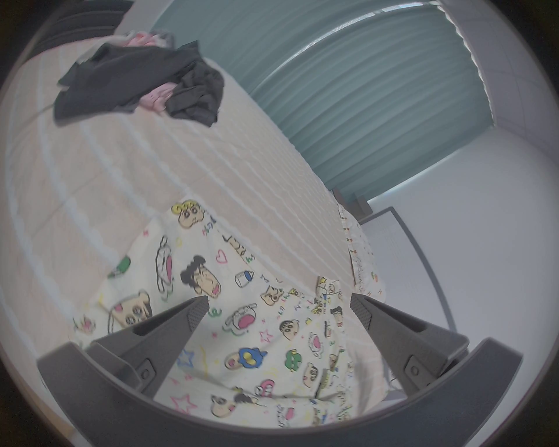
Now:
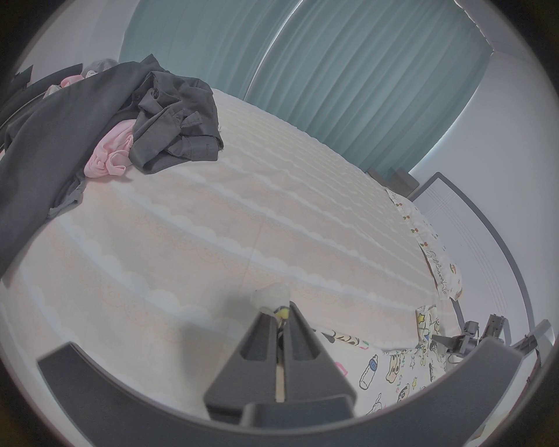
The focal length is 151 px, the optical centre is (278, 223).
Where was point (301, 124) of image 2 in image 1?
[288, 131]
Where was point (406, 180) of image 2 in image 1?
[363, 207]
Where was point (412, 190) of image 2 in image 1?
[364, 215]
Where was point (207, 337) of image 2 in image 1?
[175, 185]
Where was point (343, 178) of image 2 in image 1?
[297, 177]
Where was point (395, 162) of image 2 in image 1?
[358, 189]
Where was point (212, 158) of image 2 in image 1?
[208, 125]
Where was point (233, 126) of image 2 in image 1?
[229, 111]
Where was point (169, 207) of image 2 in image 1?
[178, 136]
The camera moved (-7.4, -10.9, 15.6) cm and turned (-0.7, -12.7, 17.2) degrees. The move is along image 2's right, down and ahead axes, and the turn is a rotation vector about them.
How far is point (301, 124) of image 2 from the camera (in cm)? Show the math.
In image 1: (288, 131)
Lens distortion: too large to triangulate
Depth ≈ 107.9 cm
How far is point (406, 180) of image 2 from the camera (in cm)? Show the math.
In image 1: (363, 207)
Lens distortion: too large to triangulate
Depth ≈ 111.5 cm
